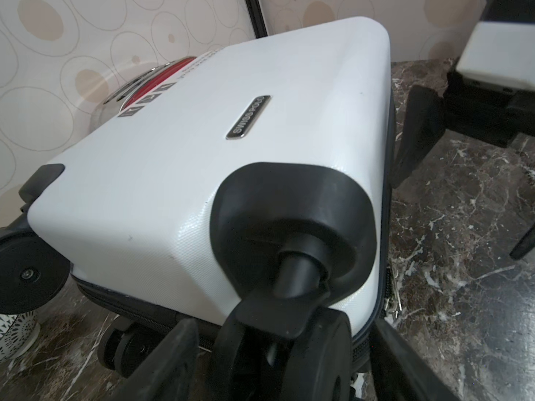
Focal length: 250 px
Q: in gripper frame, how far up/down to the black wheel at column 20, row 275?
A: down 2.3 in
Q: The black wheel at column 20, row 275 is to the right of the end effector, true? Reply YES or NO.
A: NO
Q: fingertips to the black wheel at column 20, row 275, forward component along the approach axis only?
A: 3.4 in
